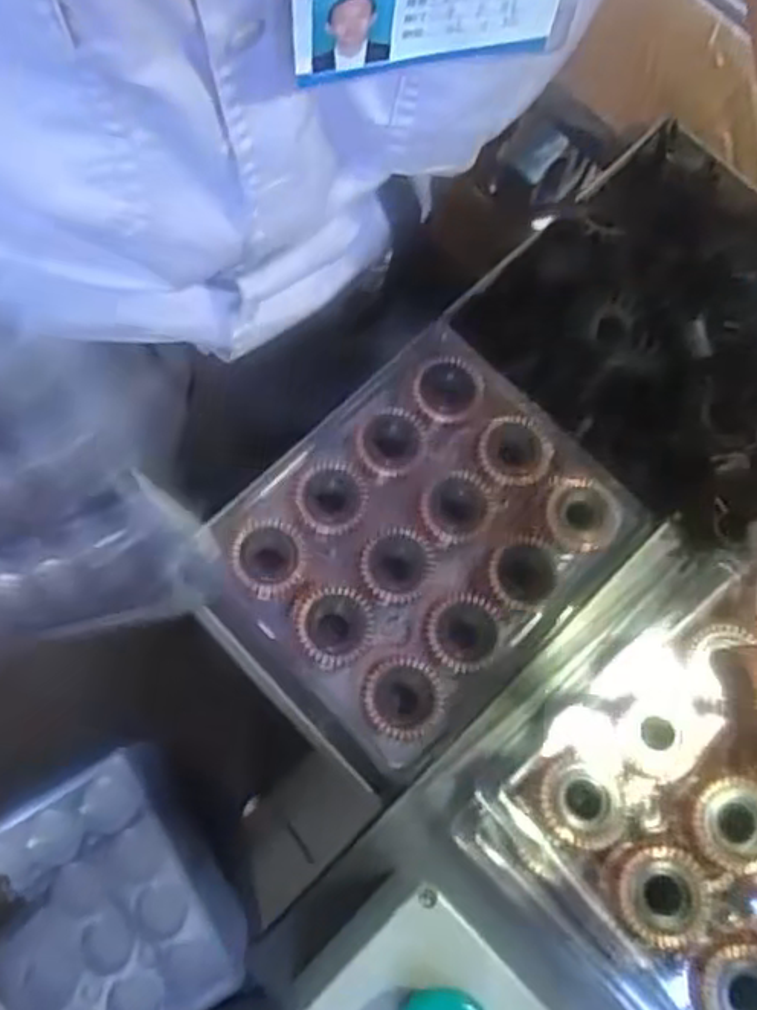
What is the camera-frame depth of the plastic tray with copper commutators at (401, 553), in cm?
49.0
